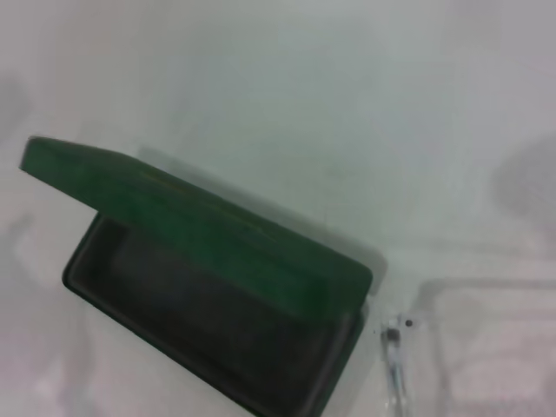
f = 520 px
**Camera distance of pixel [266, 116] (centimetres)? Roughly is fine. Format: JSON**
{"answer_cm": 29}

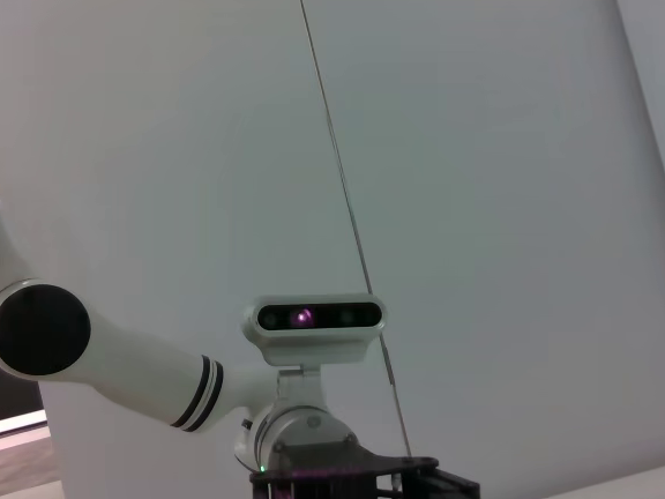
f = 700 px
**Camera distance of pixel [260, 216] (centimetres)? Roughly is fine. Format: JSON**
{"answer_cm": 80}

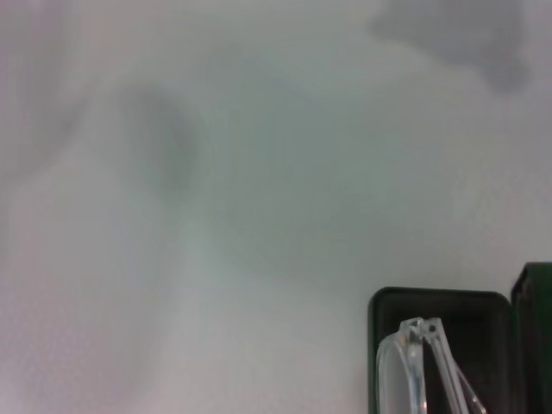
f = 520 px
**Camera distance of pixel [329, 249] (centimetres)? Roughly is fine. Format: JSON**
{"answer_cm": 27}

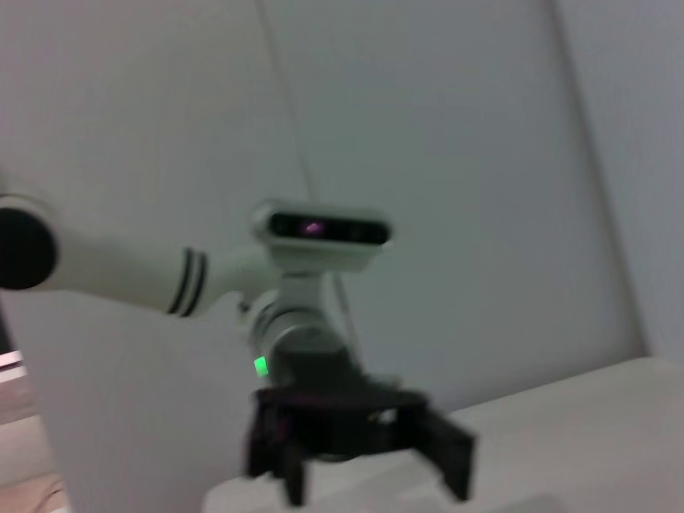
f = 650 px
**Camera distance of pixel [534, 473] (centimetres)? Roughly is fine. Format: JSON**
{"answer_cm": 60}

